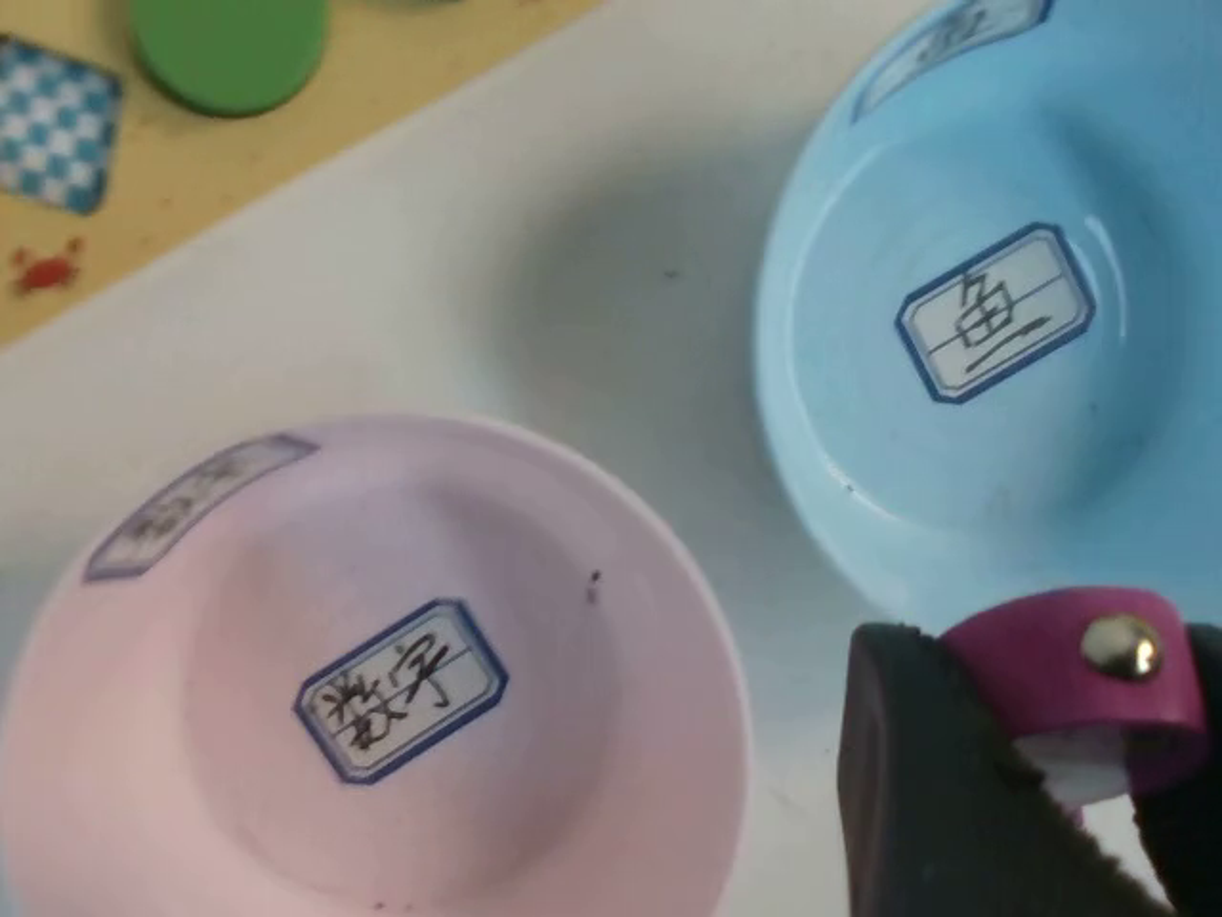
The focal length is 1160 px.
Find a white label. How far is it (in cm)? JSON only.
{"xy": [1012, 304], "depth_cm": 23.3}
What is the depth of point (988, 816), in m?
0.076
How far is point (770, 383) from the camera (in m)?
0.215
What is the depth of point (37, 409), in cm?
22.0
